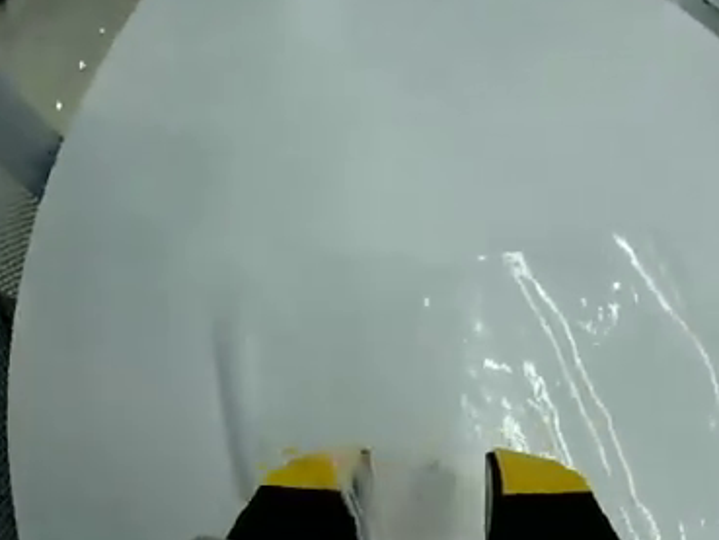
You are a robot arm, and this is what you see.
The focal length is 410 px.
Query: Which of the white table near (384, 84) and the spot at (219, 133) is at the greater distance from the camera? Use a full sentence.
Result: When the white table near (384, 84) and the spot at (219, 133) are compared by camera distance, the farther is the white table near (384, 84).
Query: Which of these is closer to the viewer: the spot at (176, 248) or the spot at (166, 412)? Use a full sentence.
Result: Between the spot at (176, 248) and the spot at (166, 412), the one closer to the camera is the spot at (166, 412).
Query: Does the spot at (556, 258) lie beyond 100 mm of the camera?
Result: yes
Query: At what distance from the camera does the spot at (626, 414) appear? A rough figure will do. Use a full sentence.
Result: Judging by eye, the spot at (626, 414) is 146 mm from the camera.
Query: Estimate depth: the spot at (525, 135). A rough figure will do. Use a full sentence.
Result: The camera sees the spot at (525, 135) at a depth of 243 mm.
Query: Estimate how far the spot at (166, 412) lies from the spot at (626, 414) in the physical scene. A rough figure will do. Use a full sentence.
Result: The vector from the spot at (626, 414) to the spot at (166, 412) has a length of 191 mm.
